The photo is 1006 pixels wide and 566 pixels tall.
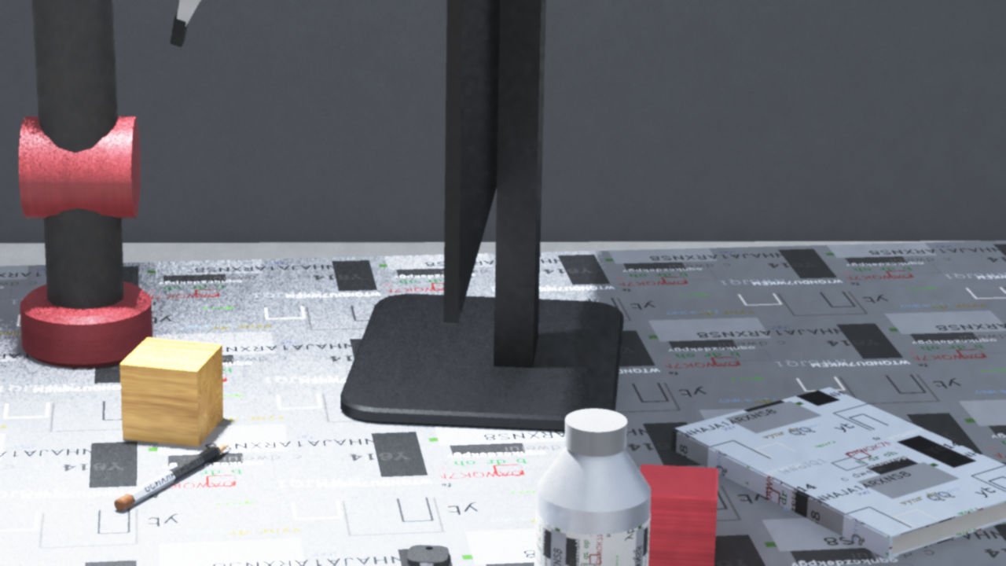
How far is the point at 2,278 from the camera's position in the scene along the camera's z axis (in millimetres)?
1759

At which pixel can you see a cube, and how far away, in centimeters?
(171,391), 146.4 centimeters

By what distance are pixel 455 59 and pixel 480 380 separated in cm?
33.3

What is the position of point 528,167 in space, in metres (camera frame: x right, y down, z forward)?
(0.016, -0.071, 1.537)

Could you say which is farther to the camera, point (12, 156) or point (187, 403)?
point (12, 156)

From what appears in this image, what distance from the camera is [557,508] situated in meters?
1.197

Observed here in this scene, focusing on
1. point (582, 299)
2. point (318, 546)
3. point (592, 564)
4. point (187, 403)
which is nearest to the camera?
point (592, 564)

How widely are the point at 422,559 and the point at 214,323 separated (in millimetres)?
405

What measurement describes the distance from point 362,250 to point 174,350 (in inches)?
103.09

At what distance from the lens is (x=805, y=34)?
160.66 inches

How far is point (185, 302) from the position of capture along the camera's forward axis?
5.636 feet

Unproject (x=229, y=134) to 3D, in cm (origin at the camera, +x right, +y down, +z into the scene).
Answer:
(-44.8, -24.3, 407.3)

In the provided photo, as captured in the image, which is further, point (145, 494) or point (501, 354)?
point (501, 354)

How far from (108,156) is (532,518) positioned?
1.251 feet

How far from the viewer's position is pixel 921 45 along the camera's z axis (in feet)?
13.449

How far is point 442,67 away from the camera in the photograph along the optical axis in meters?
4.060

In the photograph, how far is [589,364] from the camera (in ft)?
5.208

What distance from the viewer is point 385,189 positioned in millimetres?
4120

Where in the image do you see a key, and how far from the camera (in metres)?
[427,555], 1.326 metres
